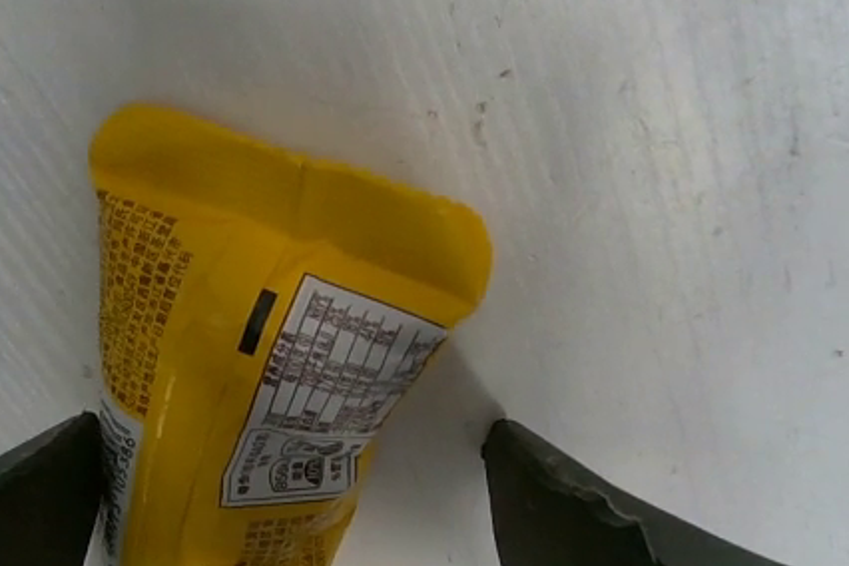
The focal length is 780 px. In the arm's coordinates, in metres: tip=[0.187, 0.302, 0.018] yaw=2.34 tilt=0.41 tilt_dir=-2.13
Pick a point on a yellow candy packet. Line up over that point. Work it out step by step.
Yellow candy packet: pixel (248, 439)
Where the gripper would land: (294, 437)
Error right in the image ≈ -0.003 m
Error up in the image ≈ 0.017 m
Image right, in the arm's axes = (cos(yaw), sin(yaw)) = (cos(2.34), sin(2.34)) = (-0.696, 0.718)
Image up, in the arm's axes = (-sin(yaw), cos(yaw)) = (-0.718, -0.696)
Move = error right · image right + error up · image up = -0.003 · (-0.696, 0.718) + 0.017 · (-0.718, -0.696) = (-0.010, -0.014) m
Target = tip + move = (0.187, 0.302) + (-0.010, -0.014) = (0.177, 0.288) m
Distance to move = √((-0.010)² + (-0.014)²) = 0.017 m
Lined up before moving (within 0.02 m)? 0.017 < 0.02, so yes
